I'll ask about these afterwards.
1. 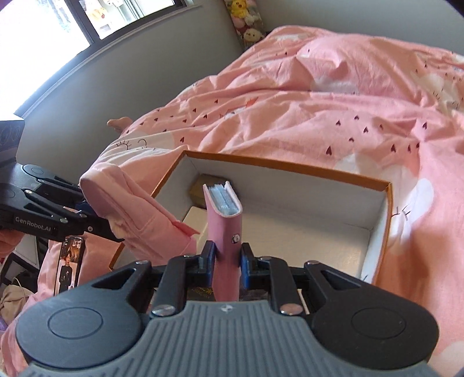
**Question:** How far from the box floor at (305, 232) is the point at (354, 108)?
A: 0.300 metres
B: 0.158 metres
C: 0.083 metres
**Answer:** A

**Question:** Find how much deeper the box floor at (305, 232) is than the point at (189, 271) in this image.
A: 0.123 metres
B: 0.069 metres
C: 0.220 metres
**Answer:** C

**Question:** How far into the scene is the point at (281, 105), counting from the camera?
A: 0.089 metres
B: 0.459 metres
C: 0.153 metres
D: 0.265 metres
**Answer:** B

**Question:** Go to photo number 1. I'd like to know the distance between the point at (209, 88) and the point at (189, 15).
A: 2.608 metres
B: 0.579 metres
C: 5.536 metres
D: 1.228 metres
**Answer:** D

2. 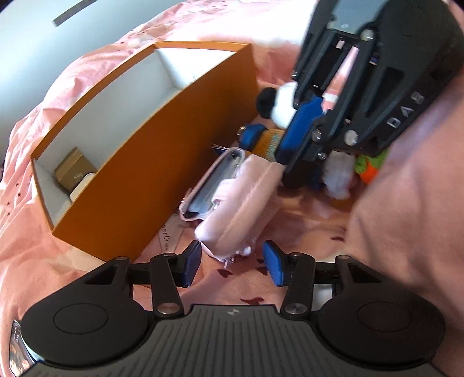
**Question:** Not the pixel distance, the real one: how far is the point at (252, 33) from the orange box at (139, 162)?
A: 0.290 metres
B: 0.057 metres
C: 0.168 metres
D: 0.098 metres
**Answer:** A

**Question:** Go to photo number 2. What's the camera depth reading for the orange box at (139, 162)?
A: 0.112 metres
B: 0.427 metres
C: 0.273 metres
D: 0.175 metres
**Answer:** D

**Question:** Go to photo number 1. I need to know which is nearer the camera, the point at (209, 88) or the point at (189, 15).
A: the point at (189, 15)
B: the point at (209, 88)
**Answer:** B

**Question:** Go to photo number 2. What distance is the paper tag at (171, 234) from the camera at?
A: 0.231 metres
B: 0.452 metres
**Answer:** A

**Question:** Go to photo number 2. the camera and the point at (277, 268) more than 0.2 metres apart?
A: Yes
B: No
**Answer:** B

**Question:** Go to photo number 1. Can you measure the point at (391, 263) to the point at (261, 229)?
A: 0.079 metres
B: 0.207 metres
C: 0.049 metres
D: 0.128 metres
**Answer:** B

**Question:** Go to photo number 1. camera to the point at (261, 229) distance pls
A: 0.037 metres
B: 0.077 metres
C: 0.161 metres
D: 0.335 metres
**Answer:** D

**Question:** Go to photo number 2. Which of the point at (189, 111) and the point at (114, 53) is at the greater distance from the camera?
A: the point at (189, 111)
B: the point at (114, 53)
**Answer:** B

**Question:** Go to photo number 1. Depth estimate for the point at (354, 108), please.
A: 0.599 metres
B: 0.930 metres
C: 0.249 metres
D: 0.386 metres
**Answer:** D

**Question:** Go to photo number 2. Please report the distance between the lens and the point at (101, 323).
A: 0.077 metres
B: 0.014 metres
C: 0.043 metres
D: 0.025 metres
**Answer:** C

